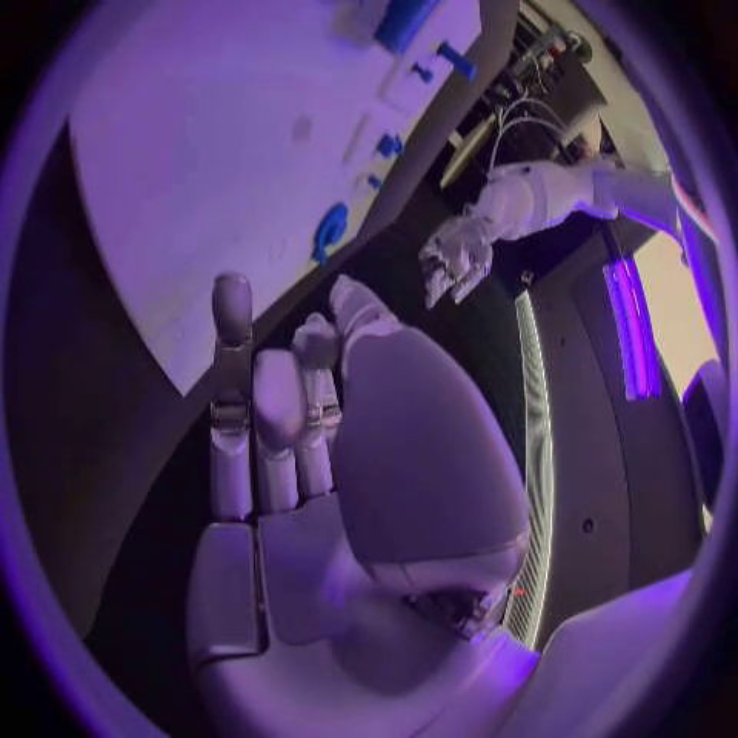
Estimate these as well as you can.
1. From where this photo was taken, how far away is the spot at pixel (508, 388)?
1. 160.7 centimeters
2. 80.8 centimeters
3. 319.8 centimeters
1
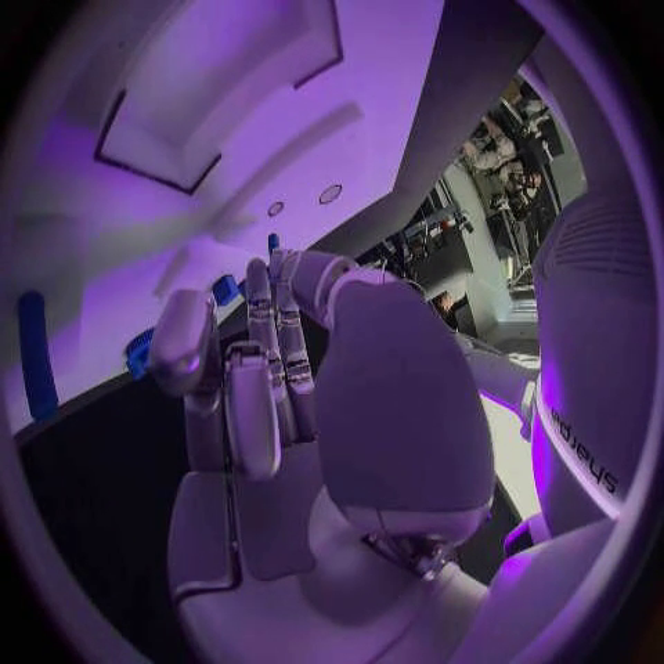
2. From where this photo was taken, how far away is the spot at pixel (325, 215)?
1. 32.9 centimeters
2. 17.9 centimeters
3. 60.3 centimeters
2
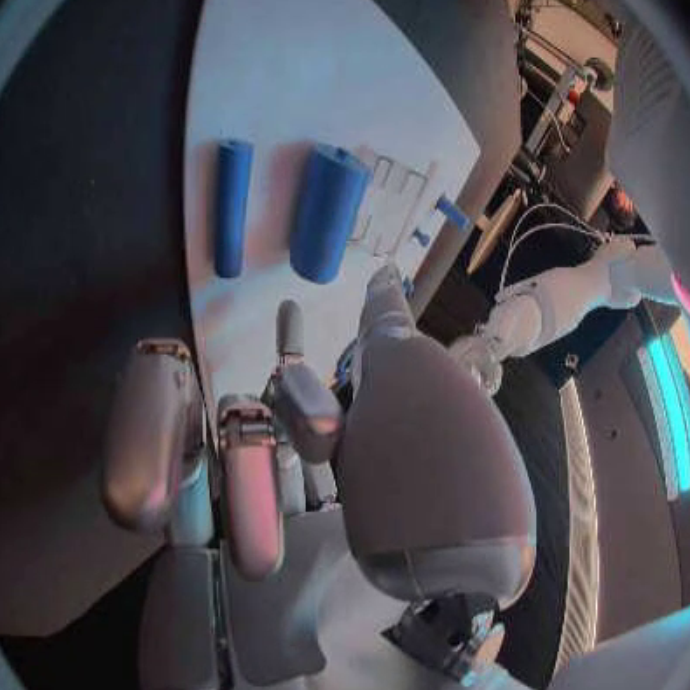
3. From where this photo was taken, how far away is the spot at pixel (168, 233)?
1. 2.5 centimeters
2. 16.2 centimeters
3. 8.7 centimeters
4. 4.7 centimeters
3
